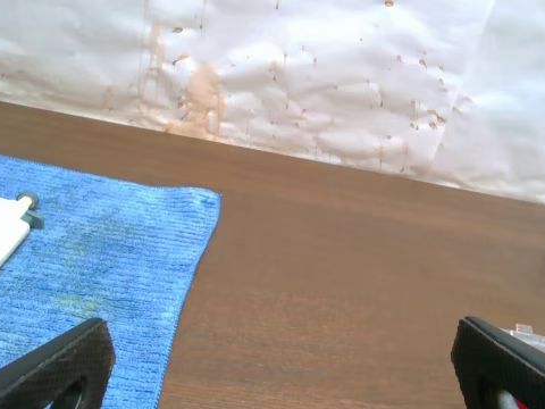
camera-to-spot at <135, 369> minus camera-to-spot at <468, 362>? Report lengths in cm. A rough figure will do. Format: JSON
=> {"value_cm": 17}
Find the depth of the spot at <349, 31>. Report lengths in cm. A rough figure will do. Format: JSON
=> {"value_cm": 53}
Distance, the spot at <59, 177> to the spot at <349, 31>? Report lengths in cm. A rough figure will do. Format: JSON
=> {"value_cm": 44}
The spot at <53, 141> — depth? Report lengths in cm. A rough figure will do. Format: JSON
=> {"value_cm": 51}
